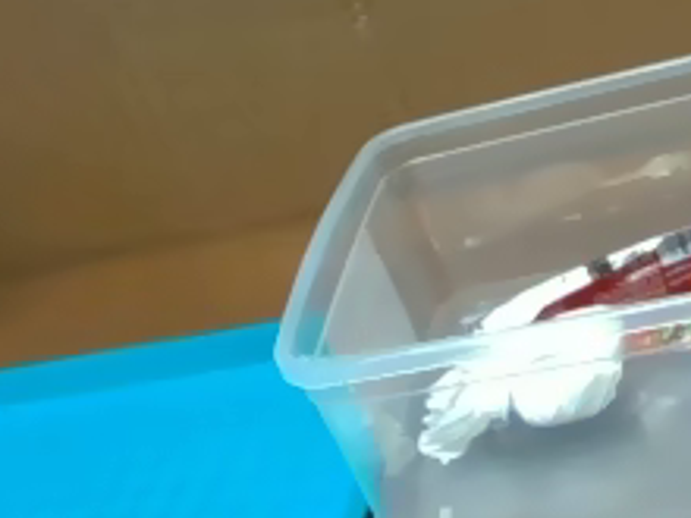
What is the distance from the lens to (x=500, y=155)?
43.6cm

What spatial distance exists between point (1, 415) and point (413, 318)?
0.850ft

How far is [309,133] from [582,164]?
0.253 meters

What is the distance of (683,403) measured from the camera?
280 mm

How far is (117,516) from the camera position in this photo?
455 mm

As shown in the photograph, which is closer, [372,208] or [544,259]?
[372,208]

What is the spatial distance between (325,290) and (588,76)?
1.003 ft

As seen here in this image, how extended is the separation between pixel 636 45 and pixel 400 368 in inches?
14.12

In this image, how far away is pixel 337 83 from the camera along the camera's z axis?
626 mm

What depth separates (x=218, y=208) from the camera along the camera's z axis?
691 mm

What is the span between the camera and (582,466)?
0.301m

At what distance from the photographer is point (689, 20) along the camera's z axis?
21.96 inches

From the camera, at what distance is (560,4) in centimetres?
57.0

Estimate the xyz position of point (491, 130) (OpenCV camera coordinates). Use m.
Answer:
(0.064, -0.056, 0.433)

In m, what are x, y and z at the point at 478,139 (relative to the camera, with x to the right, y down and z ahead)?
(0.059, -0.052, 0.436)

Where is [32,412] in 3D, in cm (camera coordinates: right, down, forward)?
(-16.1, 8.0, 56.3)

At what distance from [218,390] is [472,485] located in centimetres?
22.8

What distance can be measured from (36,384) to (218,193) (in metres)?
0.178

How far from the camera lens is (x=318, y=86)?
630 millimetres
